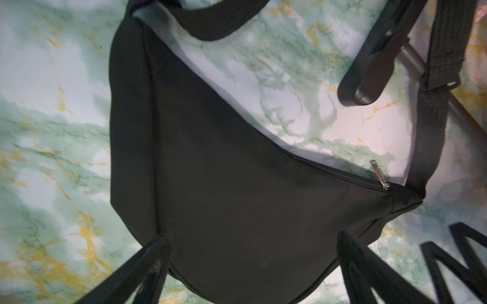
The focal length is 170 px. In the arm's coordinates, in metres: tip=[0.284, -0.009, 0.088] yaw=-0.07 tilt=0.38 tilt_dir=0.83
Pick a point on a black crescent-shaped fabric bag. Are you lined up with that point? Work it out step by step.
Black crescent-shaped fabric bag: at (236, 184)
Where the gripper would land: (233, 184)
Error right in the picture ≈ 0.003 m
Error up in the picture ≈ 0.000 m
Picture right, in the arm's axes = (cos(yaw), sin(yaw)) = (cos(-0.07), sin(-0.07)) = (0.998, -0.070)
Picture up, in the arm's axes = (-sin(yaw), cos(yaw)) = (0.070, 0.998)
Move = error right × picture right + error up × picture up = 0.003 × (0.998, -0.070) + 0.000 × (0.070, 0.998) = (0.003, 0.000) m
New position = tip + move = (0.284, -0.009) + (0.003, 0.000) = (0.287, -0.009) m
Distance to move = √(0.003² + 0.000²) = 0.003 m
Lined up (within 0.02 m)? 0.003 < 0.02, so yes
